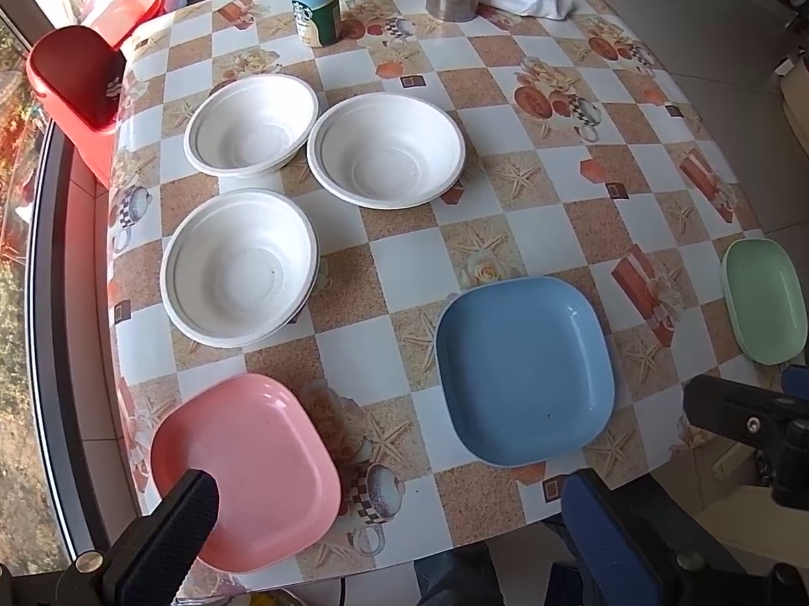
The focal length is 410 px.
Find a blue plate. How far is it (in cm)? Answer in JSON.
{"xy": [527, 378], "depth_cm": 31.6}
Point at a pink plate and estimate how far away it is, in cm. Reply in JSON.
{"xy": [245, 429], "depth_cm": 30.8}
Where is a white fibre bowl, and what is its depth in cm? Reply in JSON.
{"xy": [378, 149], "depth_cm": 35.4}
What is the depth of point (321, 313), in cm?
32.9
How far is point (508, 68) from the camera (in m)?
0.377
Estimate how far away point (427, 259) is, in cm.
33.5
